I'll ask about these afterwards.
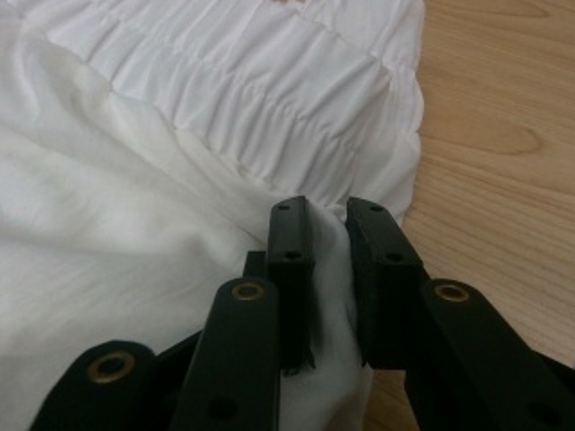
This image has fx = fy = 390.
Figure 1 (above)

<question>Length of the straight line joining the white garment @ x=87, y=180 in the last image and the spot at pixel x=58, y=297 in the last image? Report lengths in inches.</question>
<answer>1.4</answer>
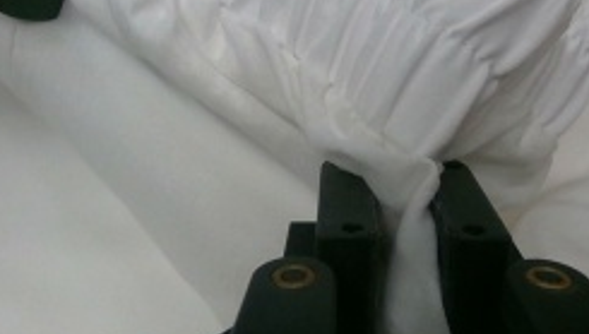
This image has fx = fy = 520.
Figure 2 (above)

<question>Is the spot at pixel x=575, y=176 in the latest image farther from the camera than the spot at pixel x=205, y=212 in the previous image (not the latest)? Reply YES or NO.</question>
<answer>YES.</answer>
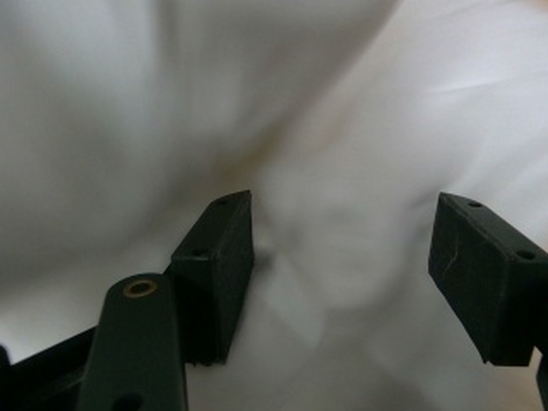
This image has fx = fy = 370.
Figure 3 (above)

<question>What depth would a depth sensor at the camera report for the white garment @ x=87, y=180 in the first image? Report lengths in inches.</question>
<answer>4.6</answer>
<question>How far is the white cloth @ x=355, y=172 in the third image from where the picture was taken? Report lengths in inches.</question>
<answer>4.5</answer>
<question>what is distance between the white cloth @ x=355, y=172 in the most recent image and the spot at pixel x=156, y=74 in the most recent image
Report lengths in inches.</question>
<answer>3.1</answer>
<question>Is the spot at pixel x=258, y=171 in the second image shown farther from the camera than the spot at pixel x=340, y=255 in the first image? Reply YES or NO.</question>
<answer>YES.</answer>
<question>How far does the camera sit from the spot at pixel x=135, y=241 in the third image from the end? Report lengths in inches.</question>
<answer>4.2</answer>
